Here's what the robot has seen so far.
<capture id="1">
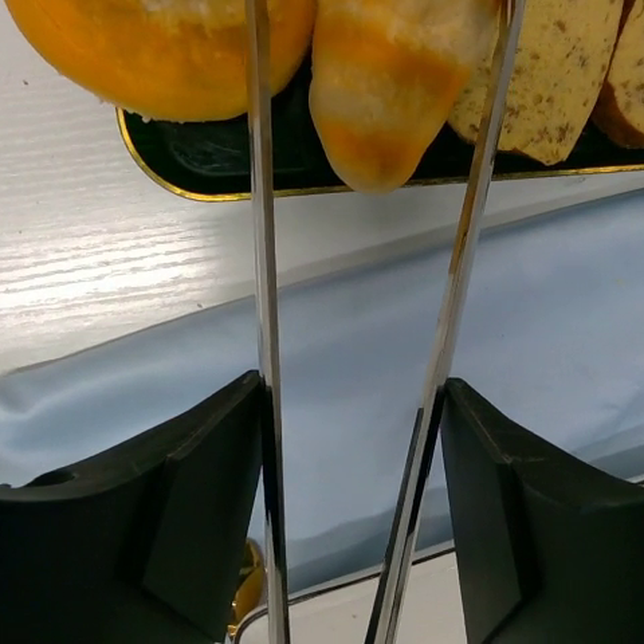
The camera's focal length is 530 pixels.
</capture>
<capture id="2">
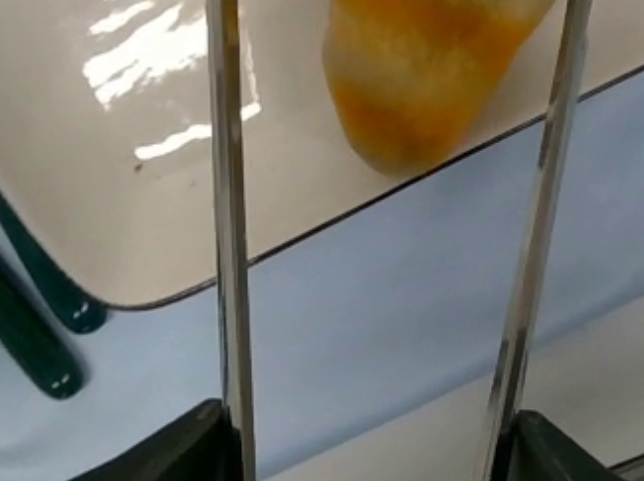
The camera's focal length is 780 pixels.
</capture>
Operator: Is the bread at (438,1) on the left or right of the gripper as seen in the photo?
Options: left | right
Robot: right
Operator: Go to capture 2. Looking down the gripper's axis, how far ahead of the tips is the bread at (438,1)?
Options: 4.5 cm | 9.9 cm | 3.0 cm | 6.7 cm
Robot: 9.9 cm
